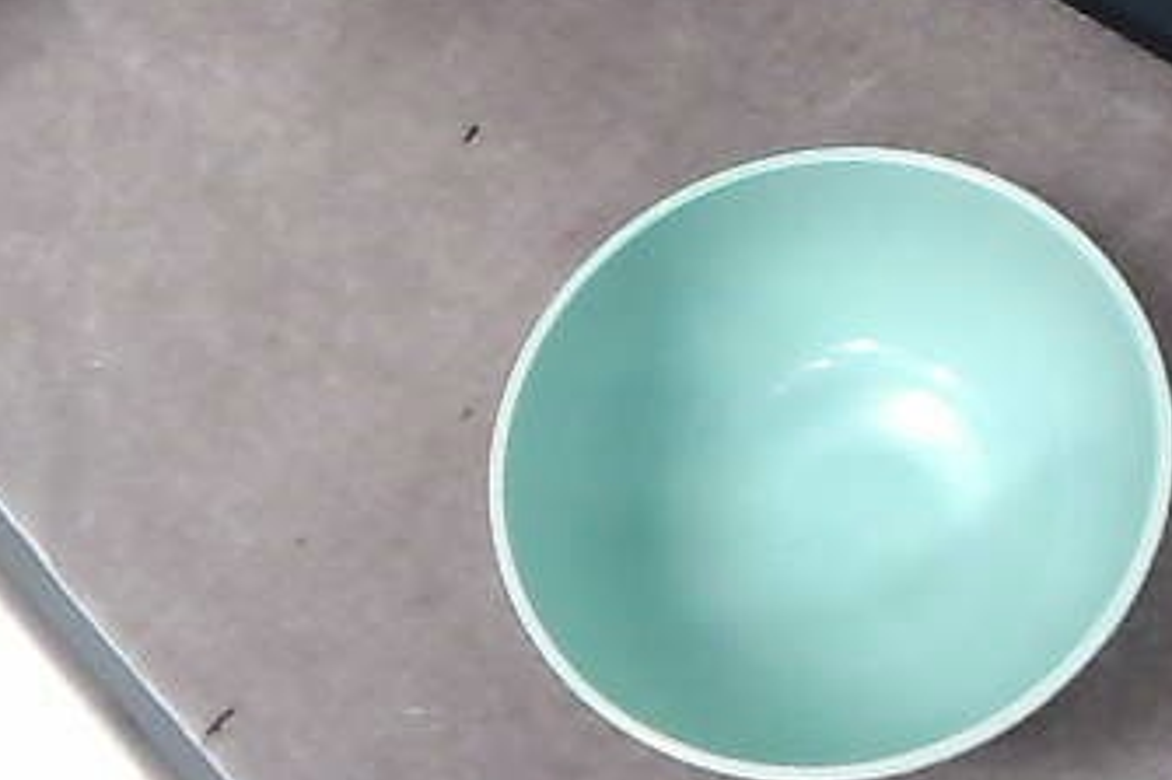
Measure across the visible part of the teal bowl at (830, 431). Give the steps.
Actual size ≈ 11.9 cm
Edge pixels: (491, 463), (1170, 463)
Apparent size = 1170 - 491 = 679 px
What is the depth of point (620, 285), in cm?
31.6
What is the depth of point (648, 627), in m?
0.317
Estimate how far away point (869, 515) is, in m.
0.328
